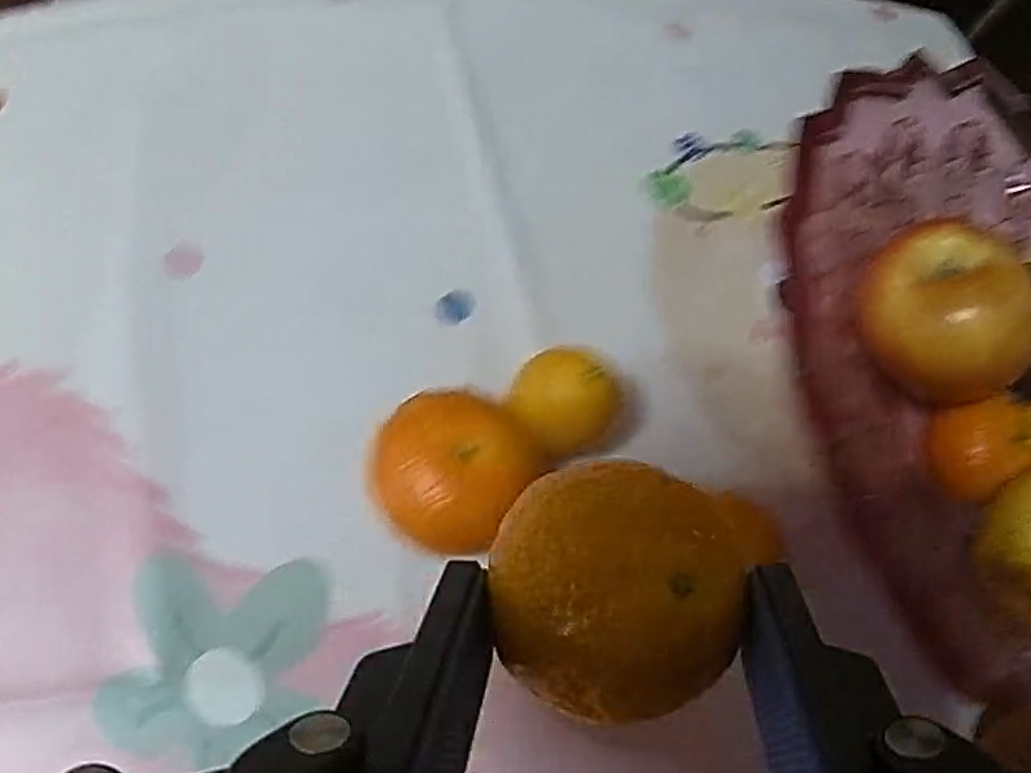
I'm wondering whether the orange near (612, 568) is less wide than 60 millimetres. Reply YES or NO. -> YES
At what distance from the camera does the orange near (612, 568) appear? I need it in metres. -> around 0.107 metres
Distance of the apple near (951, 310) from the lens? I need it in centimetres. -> around 23.5 centimetres
